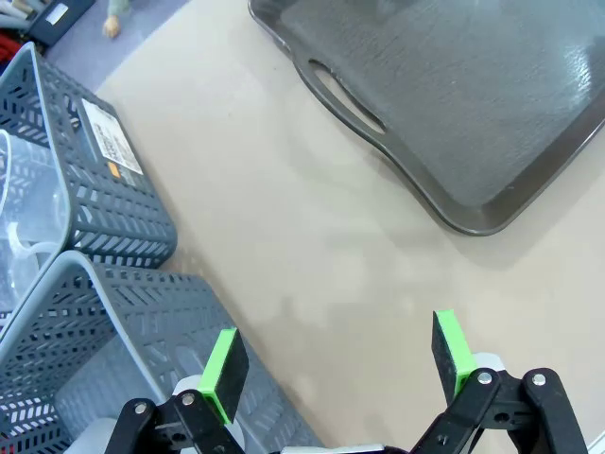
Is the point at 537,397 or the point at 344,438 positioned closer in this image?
the point at 537,397

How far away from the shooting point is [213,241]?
0.891ft

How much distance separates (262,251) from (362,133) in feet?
0.375

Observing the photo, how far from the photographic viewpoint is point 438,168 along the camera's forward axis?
23.2 cm

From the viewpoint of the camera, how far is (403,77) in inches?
9.57

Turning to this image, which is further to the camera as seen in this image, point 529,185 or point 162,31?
point 162,31

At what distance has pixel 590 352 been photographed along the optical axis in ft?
0.630

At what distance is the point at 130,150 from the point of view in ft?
0.939

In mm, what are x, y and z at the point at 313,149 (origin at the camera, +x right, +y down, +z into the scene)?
(6, -63, 259)

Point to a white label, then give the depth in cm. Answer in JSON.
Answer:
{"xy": [111, 140], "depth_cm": 25.7}

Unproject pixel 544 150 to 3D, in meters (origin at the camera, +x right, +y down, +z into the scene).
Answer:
(0.182, -0.062, 0.211)

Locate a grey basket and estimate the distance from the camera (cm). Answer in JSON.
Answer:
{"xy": [103, 218], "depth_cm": 18.7}

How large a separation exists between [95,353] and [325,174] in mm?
280

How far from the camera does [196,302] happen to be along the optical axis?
22.9 cm

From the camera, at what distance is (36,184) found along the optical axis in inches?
12.07

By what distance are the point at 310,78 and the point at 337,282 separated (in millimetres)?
147

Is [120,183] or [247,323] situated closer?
[120,183]

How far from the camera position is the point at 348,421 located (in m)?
0.233

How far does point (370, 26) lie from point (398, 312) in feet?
0.767
